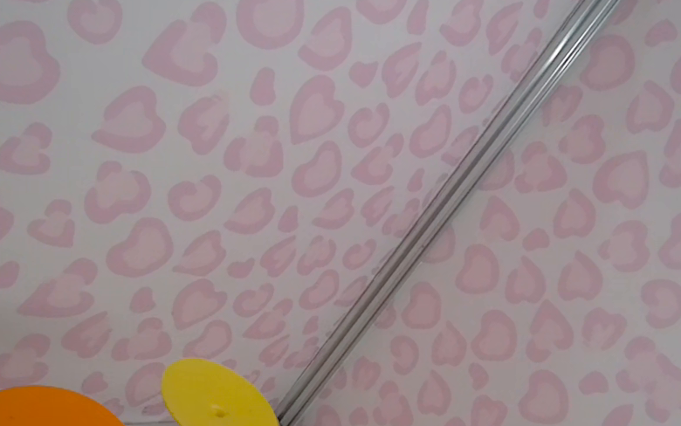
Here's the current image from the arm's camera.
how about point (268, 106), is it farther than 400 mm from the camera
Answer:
yes
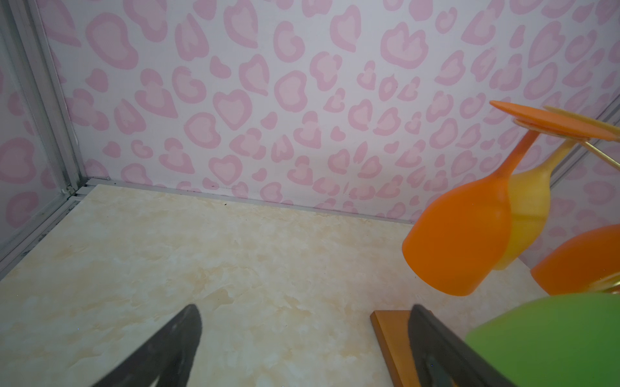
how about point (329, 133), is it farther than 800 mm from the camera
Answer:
no
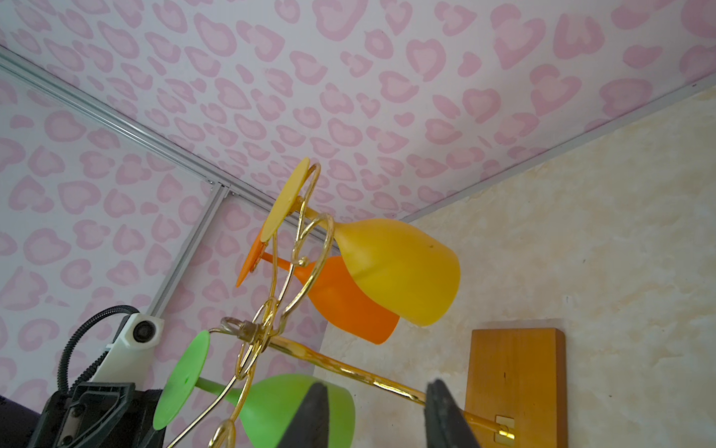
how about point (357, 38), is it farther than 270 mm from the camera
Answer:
yes
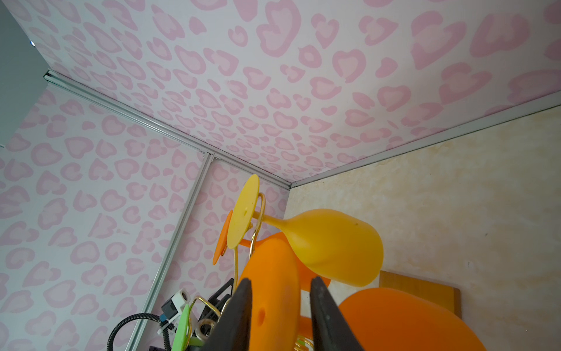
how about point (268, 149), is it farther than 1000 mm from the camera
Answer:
no
